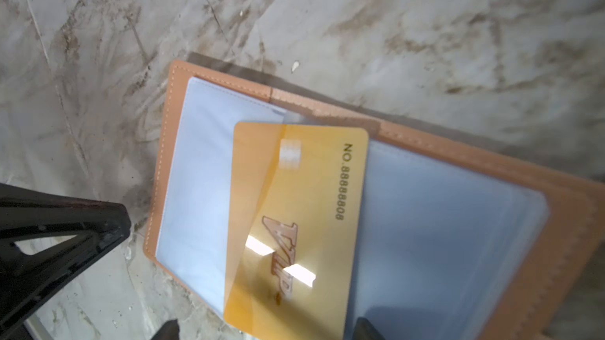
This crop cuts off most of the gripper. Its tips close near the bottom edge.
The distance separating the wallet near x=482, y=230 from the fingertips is 3 in.
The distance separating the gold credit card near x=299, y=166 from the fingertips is 2 in.
